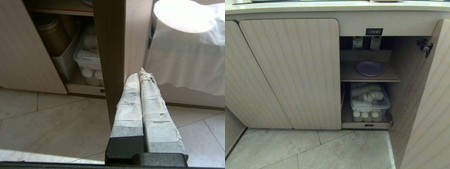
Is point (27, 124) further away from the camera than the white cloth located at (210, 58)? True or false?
True
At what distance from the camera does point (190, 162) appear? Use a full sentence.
Measured from the camera, point (190, 162) is 706 mm away.
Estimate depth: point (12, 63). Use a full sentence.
The distance between the lens and point (12, 63) is 780 mm.
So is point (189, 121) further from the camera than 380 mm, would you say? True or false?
True
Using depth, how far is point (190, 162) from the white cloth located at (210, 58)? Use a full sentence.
The white cloth located at (210, 58) lies at a distance from point (190, 162) of about 513 mm.
